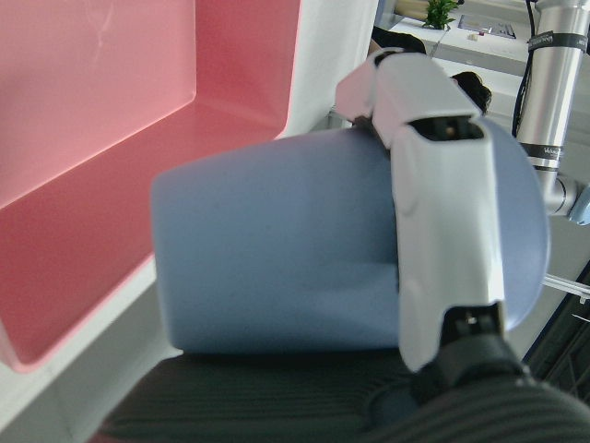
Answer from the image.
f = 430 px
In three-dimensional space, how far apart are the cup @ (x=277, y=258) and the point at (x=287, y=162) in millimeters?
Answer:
28 millimeters.
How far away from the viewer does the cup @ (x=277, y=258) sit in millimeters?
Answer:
114 millimeters.
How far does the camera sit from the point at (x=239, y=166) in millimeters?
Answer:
125 millimeters.
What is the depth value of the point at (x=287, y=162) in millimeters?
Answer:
122 millimeters.
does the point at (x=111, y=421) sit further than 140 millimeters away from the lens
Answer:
No.
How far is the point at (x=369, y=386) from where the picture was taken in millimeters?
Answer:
109 millimeters.
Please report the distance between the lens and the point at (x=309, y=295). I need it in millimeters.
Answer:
116 millimeters.
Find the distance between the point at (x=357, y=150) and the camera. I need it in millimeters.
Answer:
122 millimeters.
